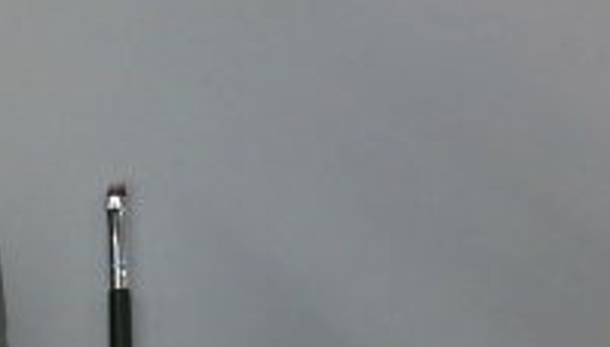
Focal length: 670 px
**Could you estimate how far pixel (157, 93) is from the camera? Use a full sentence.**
The estimated depth of pixel (157, 93) from the camera is 22.0 cm.

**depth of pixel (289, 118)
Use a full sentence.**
In camera coordinates, pixel (289, 118) has a depth of 21.5 cm.

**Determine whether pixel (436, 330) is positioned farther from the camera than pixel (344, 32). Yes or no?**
no

